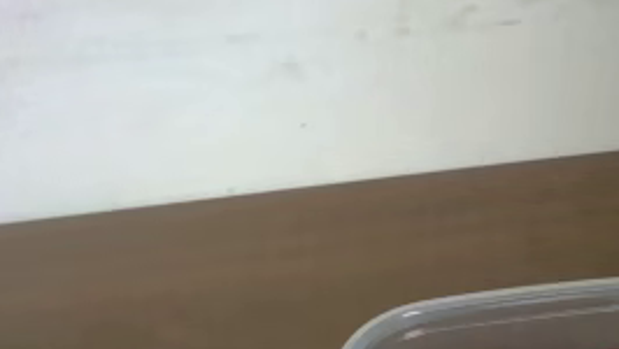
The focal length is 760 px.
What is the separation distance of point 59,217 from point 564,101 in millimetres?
424

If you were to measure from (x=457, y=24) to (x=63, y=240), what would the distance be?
34.5 cm

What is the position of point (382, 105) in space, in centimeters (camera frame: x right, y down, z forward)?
(5.9, -5.4, 60.6)

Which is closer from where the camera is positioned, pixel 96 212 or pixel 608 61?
pixel 608 61

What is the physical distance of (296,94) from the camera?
0.61m

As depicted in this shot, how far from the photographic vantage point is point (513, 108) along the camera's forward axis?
59.1cm

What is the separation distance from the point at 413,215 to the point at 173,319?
0.602 feet

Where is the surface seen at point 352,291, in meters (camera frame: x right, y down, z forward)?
(0.028, 0.074, 0.476)

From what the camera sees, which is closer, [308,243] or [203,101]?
[308,243]

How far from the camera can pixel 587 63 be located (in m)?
0.57

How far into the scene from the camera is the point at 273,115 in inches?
24.45

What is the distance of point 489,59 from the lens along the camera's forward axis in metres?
0.58

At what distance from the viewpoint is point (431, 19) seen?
574 millimetres

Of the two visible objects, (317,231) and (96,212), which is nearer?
(317,231)

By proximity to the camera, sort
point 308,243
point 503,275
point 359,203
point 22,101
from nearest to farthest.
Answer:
point 503,275
point 308,243
point 359,203
point 22,101

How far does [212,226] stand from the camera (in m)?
0.61

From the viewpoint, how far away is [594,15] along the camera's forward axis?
553 millimetres

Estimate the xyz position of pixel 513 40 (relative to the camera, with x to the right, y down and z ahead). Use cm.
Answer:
(15.5, -10.3, 57.0)

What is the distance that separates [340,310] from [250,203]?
0.19 meters

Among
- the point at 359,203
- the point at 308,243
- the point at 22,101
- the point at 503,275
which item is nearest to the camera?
the point at 503,275

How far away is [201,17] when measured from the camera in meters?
0.60

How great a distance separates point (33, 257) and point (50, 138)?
98mm

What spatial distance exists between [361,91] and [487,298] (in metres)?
0.32
